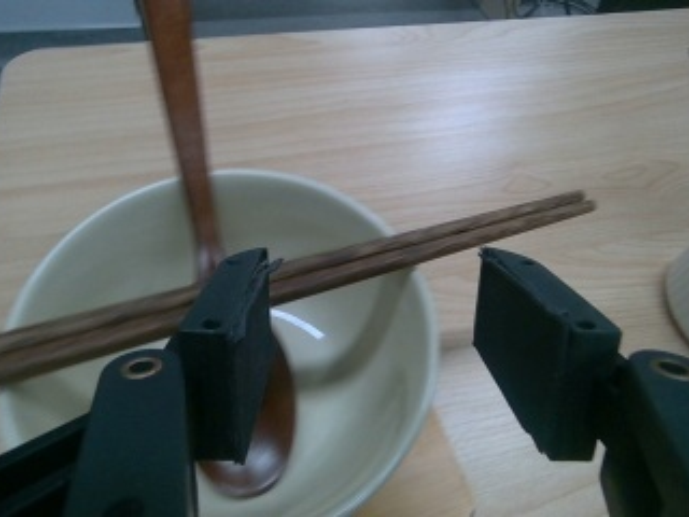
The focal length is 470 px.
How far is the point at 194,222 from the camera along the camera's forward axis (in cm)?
15.6

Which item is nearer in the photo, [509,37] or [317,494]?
[317,494]

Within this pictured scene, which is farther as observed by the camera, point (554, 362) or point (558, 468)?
point (558, 468)

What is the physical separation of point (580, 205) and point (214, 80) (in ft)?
0.804

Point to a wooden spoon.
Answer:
(194, 162)

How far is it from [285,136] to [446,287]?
0.135 m

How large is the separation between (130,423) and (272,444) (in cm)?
10.9

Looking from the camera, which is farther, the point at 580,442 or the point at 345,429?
the point at 345,429

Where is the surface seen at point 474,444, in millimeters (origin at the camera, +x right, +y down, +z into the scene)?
(52, 75, 189)

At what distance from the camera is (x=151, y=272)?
16.8 centimetres

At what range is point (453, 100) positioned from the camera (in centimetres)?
32.7

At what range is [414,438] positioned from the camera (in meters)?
0.120

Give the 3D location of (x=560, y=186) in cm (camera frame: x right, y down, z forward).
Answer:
(13.0, -4.4, 28.6)

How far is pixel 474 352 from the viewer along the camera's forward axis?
214 mm

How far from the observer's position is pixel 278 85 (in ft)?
1.037

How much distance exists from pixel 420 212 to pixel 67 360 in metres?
0.191

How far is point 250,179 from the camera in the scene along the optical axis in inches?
6.60

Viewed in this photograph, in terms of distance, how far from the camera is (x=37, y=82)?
29.0 cm
